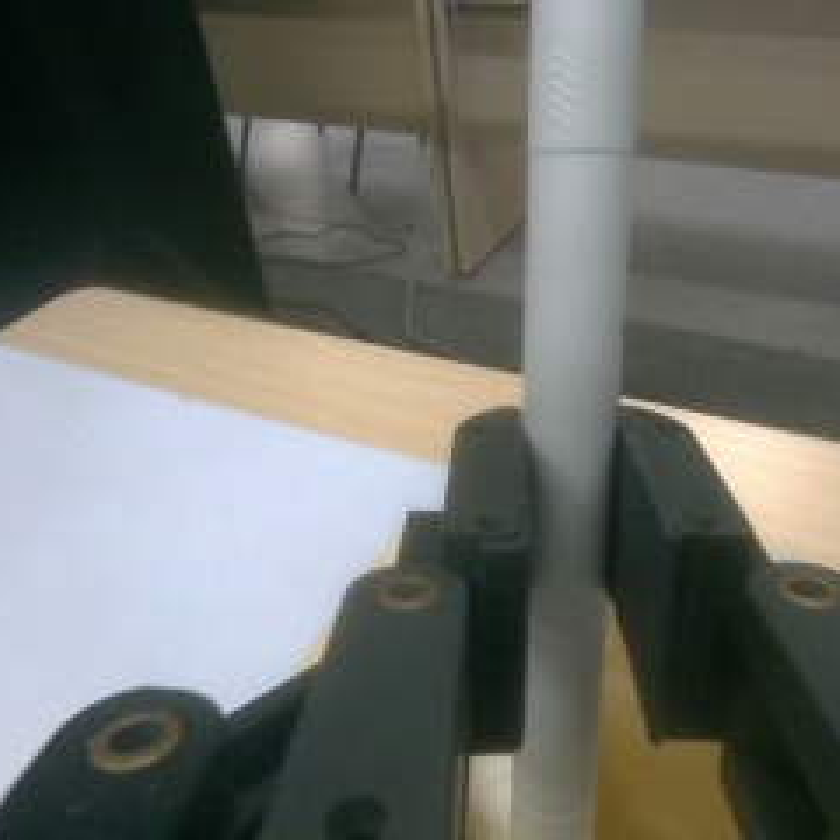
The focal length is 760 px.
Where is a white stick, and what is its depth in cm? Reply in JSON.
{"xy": [565, 43], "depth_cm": 8.1}
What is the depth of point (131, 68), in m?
1.162
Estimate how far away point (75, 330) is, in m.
0.480
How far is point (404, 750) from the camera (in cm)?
5.2
